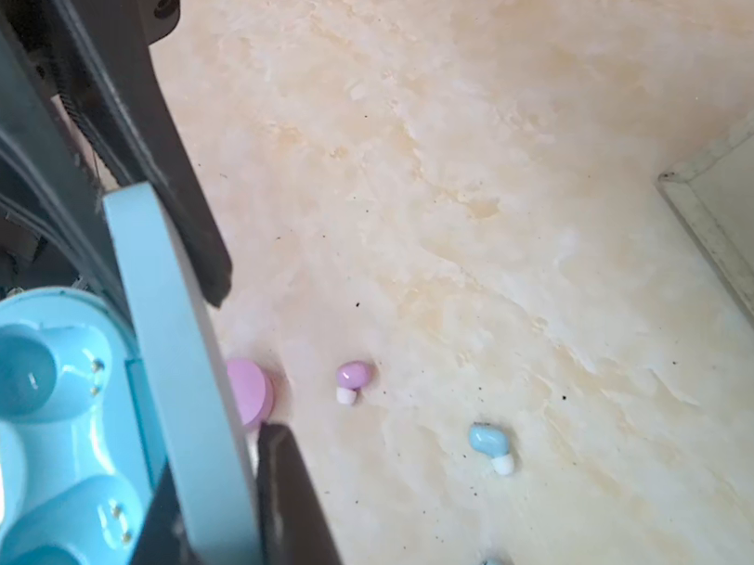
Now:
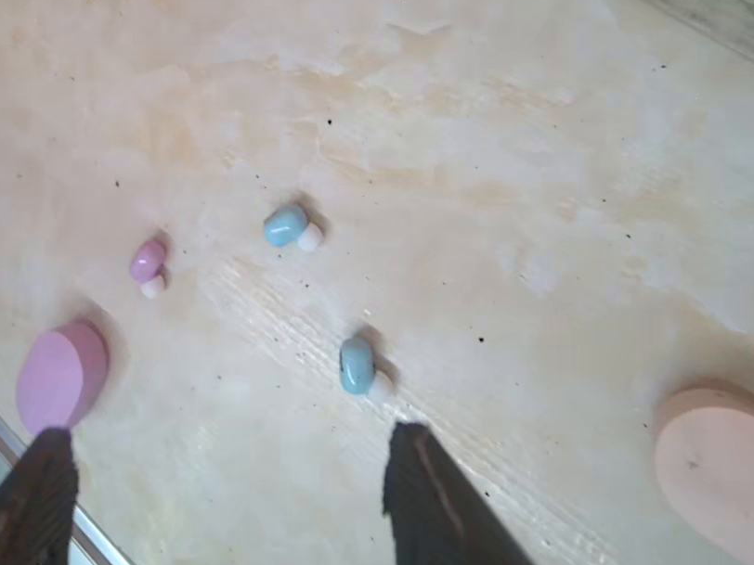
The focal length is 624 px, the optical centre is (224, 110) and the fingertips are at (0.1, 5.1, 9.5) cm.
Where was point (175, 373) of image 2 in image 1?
[320, 469]
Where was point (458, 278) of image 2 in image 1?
out of view
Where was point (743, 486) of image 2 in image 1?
out of view
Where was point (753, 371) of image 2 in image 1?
out of view
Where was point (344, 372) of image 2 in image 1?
out of view
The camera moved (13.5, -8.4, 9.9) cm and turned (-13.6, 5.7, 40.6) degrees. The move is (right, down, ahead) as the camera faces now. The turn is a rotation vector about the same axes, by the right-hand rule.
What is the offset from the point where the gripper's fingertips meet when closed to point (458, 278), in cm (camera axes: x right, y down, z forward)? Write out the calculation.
Same point in image 1: out of view, so can't triangulate
Estimated depth: about 25.8 cm
Right of the camera: about 9.7 cm
Down from the camera: about 6.5 cm
From the fingertips = (right, down, depth) - fingertips = (9.7, 6.5, 25.8) - (0.1, 5.1, 9.5) = (9.6, 1.4, 16.3) cm
Would the fingertips close on that exact spot? no
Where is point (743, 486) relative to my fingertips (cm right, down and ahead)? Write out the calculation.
Same point in image 1: out of view, so can't triangulate
Estimated depth: about 19.1 cm
Right of the camera: about 15.9 cm
Down from the camera: about 10.8 cm
From the fingertips = (right, down, depth) - fingertips = (15.9, 10.8, 19.1) - (0.1, 5.1, 9.5) = (15.8, 5.7, 9.6) cm
Would the fingertips close on that exact spot? no
